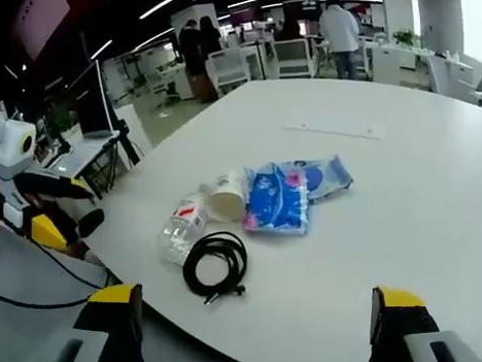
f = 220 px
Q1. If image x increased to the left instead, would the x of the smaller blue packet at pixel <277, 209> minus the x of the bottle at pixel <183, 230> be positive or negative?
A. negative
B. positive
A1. A. negative

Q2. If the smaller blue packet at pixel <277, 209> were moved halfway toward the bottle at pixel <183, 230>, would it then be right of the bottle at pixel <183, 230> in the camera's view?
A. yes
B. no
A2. A. yes

